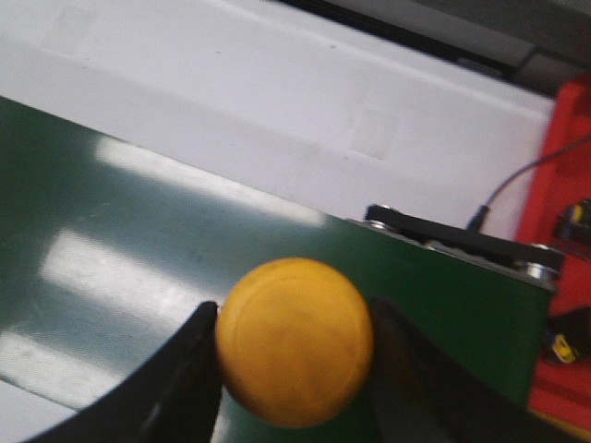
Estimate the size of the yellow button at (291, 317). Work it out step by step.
True span ≈ 3.6 cm
Endpoints: (283, 258), (306, 426)
Span in the image = sqrt((306 - 283)^2 + (426 - 258)^2) = 170 px
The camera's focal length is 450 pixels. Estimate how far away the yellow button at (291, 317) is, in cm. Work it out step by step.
Distance from the camera = focal length * true span / span in the image = 450 * 3.6 / 170 = 9.5 cm
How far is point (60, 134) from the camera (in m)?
0.287
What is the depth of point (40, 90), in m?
0.377
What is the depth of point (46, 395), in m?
0.242
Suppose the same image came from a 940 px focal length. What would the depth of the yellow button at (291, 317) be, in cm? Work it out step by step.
Distance from the camera = focal length * true span / span in the image = 940 * 3.6 / 170 = 19.9 cm
